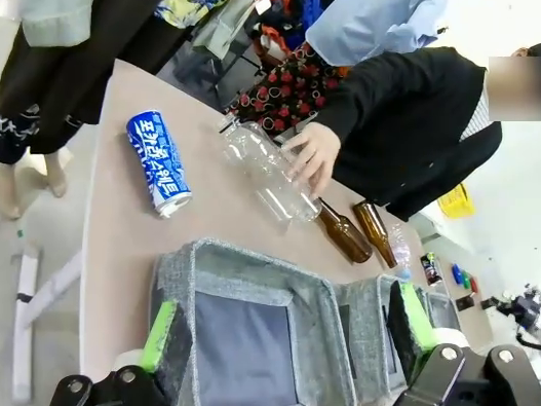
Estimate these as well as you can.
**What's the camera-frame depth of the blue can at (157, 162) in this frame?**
45.2 centimeters

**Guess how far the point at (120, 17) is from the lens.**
51.6 centimeters

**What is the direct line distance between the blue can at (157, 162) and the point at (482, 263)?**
276.6 centimeters

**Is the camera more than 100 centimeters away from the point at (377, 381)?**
No

